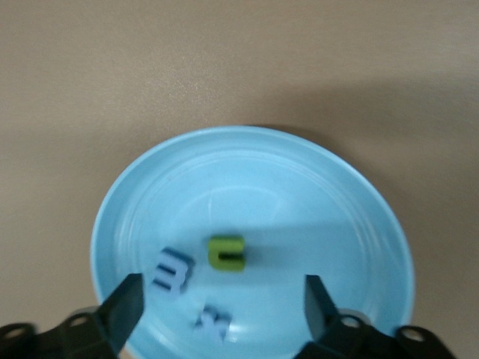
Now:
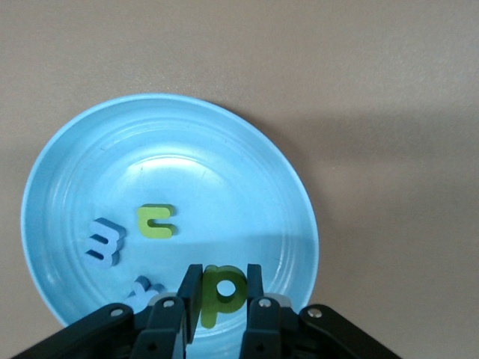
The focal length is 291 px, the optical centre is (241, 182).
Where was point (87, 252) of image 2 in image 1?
[154, 281]
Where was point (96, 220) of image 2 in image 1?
[163, 251]
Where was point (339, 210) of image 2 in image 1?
[427, 237]
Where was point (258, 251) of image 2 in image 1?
[336, 282]
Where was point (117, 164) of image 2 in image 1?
[183, 193]
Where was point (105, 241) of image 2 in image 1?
[173, 272]
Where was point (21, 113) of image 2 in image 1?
[82, 143]
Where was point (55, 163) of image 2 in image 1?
[122, 197]
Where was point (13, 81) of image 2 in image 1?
[73, 111]
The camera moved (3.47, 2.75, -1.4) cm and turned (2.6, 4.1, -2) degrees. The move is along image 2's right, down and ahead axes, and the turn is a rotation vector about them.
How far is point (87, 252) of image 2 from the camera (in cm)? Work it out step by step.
In image 1: (154, 281)
Lens distortion: small
Without the rotation = (154, 281) rotated by (-2.6, -4.1, 2) degrees = (125, 295)
Shift in y = 295 − 252 = 43 px
Pixels from centre = 295 − 182 = 113 px
Depth = (focal length × move down − pixels from centre × move ahead) / shift = (291 × 2.75 − 113 × (-1.4)) / 43 = (800.25 − (-158.2)) / 43 = 958.45 / 43 = 22.3 cm
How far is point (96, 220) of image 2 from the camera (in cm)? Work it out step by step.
In image 1: (163, 251)
Lens distortion: small
Without the rotation = (163, 251) rotated by (-2.6, -4.1, 2) degrees = (136, 264)
Shift in y = 264 − 220 = 44 px
Pixels from centre = 264 − 182 = 82 px
Depth = (focal length × move down − pixels from centre × move ahead) / shift = (291 × 2.75 − 82 × (-1.4)) / 44 = (800.25 − (-114.8)) / 44 = 915.05 / 44 = 20.8 cm
